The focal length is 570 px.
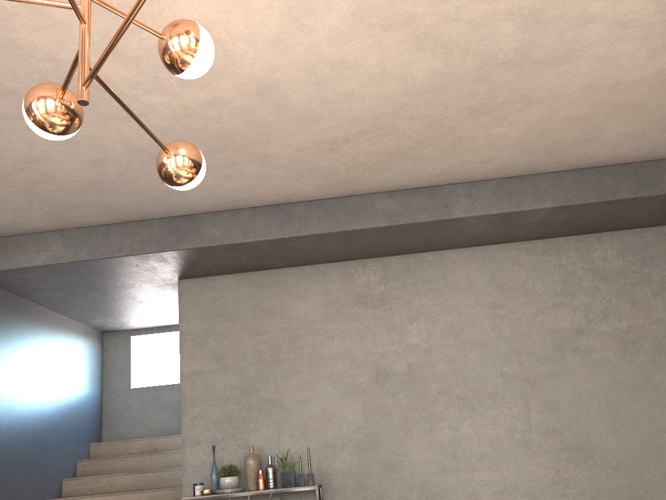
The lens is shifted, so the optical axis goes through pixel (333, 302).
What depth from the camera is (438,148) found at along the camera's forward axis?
4.08 meters

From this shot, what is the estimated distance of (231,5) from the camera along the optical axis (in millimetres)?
2638

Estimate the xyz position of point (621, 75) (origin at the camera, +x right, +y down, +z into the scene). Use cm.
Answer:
(172, -136, 343)

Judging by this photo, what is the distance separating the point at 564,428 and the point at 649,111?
8.28 feet

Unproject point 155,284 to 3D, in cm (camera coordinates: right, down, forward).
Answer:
(-168, -18, 545)

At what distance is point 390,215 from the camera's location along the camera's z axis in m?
4.60

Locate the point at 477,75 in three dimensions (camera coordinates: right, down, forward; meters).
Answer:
(0.83, -1.31, 3.31)

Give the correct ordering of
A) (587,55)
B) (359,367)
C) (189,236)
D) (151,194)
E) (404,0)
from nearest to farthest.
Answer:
(404,0)
(587,55)
(151,194)
(189,236)
(359,367)

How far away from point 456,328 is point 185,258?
2.43 m

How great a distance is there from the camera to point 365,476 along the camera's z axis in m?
4.82

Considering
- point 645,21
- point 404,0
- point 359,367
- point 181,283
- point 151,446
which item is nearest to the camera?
point 404,0

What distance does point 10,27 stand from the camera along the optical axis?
2.64 meters

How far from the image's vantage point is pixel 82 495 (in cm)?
576

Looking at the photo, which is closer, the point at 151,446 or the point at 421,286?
the point at 421,286

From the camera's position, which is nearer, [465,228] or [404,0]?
[404,0]

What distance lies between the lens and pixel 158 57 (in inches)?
115

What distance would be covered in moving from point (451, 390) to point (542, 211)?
5.43 feet

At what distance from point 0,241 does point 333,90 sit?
10.6ft

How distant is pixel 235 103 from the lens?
3.35 m

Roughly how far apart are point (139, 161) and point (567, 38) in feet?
8.91

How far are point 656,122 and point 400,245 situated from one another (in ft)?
6.89

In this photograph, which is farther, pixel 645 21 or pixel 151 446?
pixel 151 446

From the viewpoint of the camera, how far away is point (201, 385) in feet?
16.8
